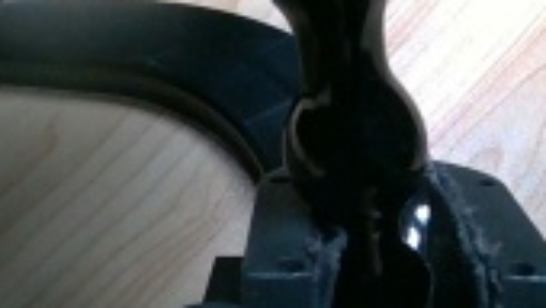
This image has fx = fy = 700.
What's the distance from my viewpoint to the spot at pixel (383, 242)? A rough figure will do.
85 millimeters or so.
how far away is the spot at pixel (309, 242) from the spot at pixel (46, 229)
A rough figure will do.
I'd say 130 millimeters.
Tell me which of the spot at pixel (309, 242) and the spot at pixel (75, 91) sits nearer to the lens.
The nearer one is the spot at pixel (309, 242).
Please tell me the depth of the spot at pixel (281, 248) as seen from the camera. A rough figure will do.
Its depth is about 81 millimeters.
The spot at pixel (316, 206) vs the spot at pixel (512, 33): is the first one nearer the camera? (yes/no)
yes
